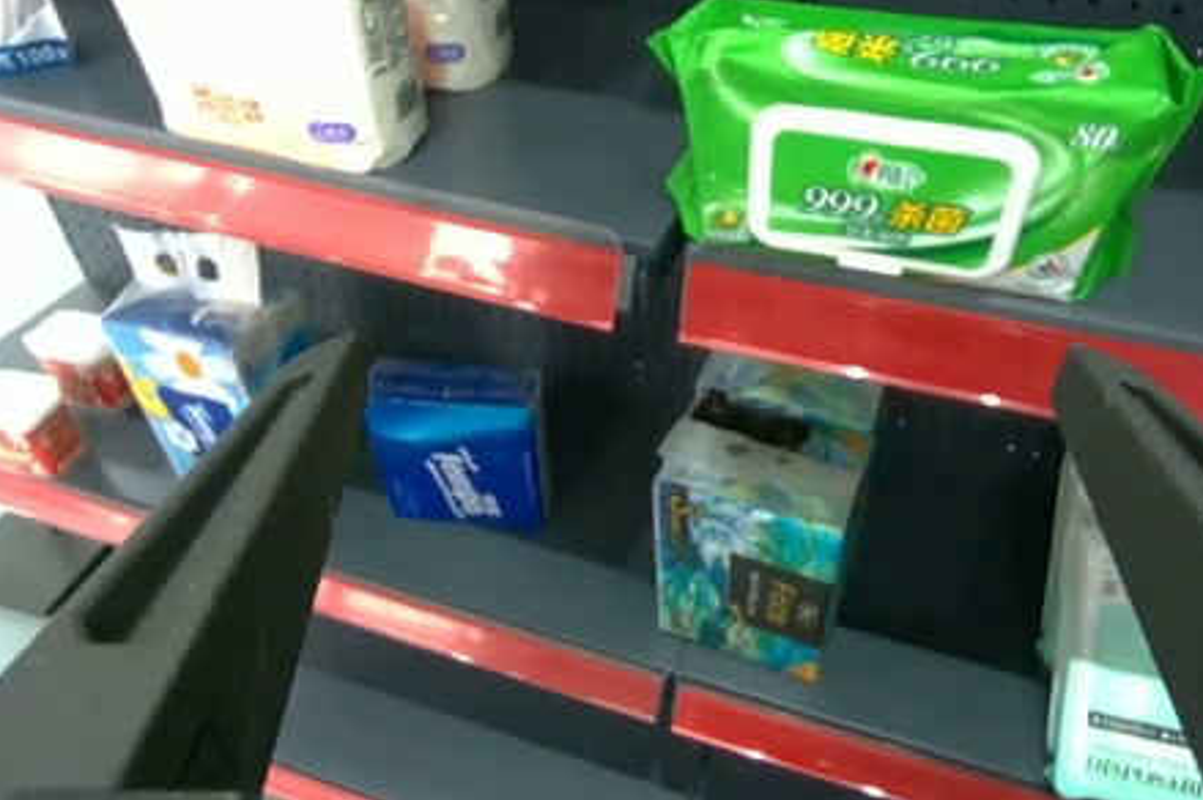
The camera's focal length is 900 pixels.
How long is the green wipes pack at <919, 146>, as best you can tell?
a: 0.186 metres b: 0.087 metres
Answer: a
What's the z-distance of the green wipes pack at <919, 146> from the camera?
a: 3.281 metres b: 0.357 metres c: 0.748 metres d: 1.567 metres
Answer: b
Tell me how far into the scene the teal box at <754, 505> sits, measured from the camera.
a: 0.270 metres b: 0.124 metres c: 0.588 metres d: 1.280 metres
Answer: c
